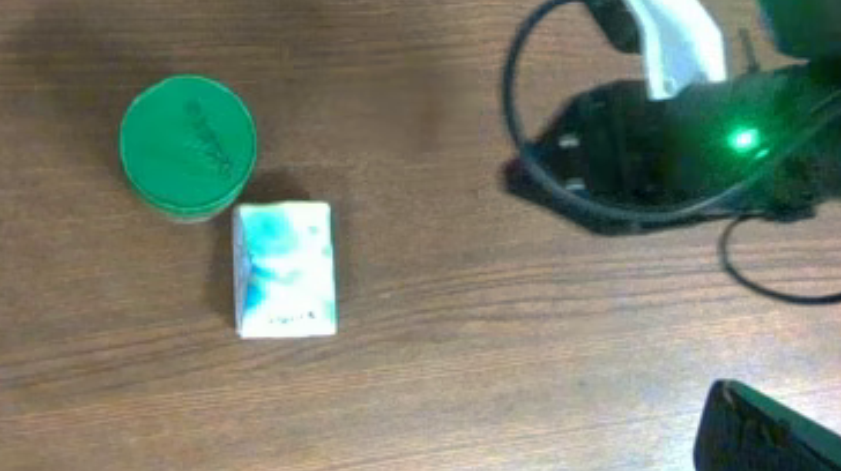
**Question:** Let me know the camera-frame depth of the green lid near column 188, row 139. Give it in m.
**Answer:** 0.36 metres.

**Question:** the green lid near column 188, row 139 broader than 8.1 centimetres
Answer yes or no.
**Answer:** No.

